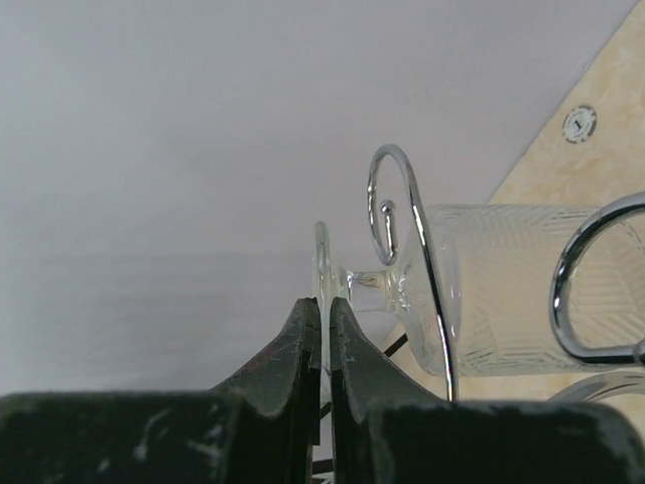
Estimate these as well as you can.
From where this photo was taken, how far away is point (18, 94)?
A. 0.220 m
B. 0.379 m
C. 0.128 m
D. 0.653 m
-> B.
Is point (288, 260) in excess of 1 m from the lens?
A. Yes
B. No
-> B.
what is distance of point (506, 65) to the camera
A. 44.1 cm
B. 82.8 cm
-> A.
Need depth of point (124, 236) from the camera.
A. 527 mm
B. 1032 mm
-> A.
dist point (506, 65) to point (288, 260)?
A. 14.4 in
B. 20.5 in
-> A.
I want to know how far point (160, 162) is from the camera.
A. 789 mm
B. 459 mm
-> B.
